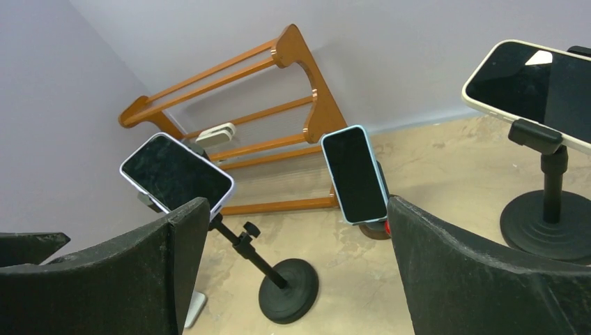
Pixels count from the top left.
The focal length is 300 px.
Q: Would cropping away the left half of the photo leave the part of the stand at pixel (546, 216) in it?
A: yes
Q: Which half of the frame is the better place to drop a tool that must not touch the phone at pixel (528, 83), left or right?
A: left
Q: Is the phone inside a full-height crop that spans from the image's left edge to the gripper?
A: no
